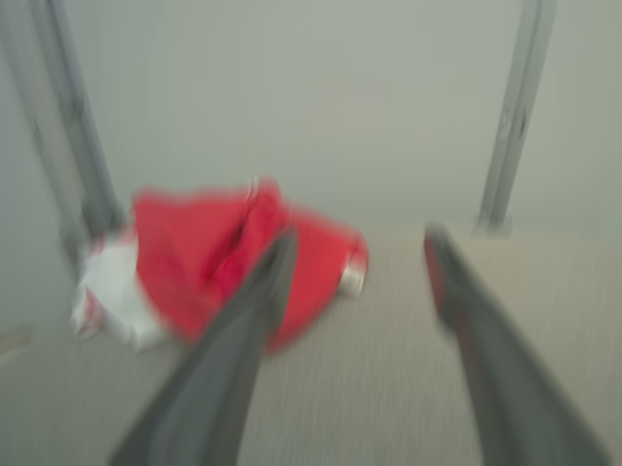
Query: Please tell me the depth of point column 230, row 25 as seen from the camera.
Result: 0.594 m.
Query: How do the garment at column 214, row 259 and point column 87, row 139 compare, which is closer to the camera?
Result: The garment at column 214, row 259.
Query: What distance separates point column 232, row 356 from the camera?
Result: 0.071 m.
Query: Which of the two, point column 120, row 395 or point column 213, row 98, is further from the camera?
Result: Point column 213, row 98.
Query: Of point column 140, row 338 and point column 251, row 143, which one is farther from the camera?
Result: Point column 251, row 143.
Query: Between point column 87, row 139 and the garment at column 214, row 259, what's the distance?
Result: 0.683 m.
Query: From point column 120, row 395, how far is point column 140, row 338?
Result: 0.052 m.
